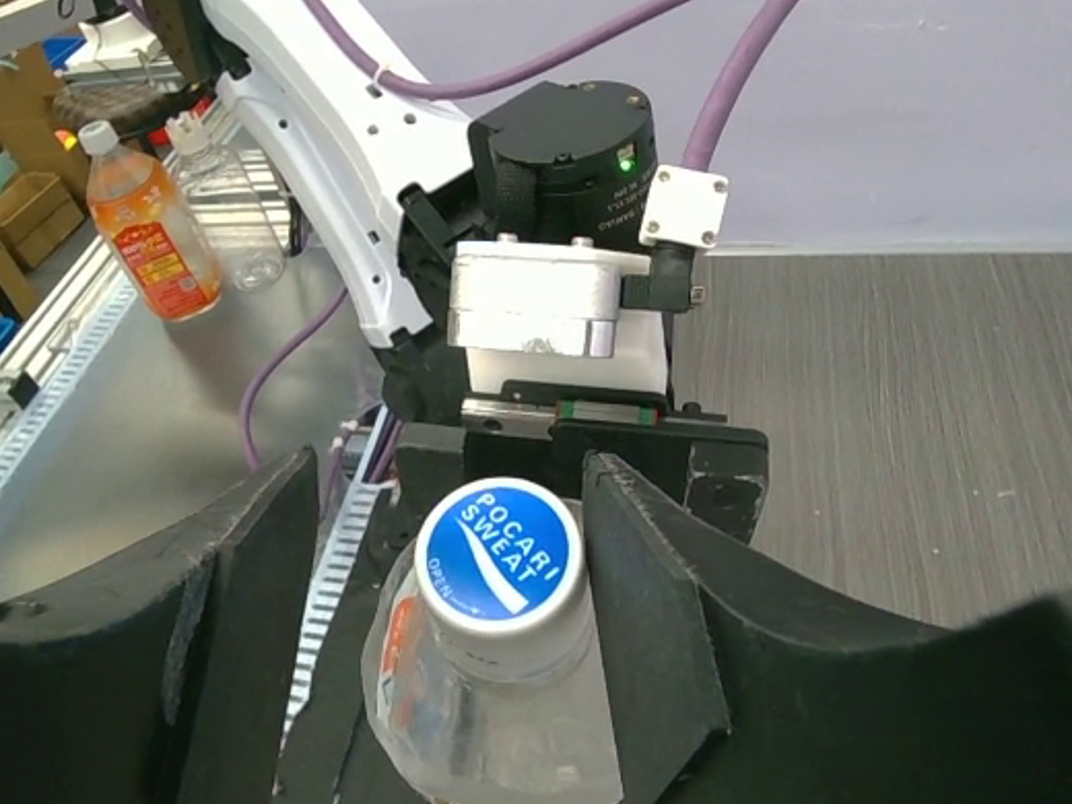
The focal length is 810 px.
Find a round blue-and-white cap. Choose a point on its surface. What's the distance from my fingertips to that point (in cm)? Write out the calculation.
Where the fingertips would meet: at (445, 467), depth ≈ 14.9 cm
Round blue-and-white cap: at (501, 551), depth ≈ 13.5 cm
Ahead = object depth - fingertip depth = 13.5 - 14.9 = -1.4 cm
Right of the fingertips ≈ 1.0 cm
Down from the fingertips ≈ 1.2 cm
Distance = √(ahead² + right² + down²) = √((-1.4)² + 1.0² + 1.2²) = 2.1 cm
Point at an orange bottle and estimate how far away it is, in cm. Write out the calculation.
Position in the image: (143, 217)
Opposite edges: (84, 126), (203, 310)
Apparent span = √((203 - 84)² + (310 - 126)²) = 219 px
True span ≈ 20.3 cm
Distance from the camera = focal length · true span / apparent span = 810 · 20.3 / 219 = 75.1 cm
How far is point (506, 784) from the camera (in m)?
0.163
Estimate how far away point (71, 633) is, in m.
0.059
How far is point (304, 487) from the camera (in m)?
0.134
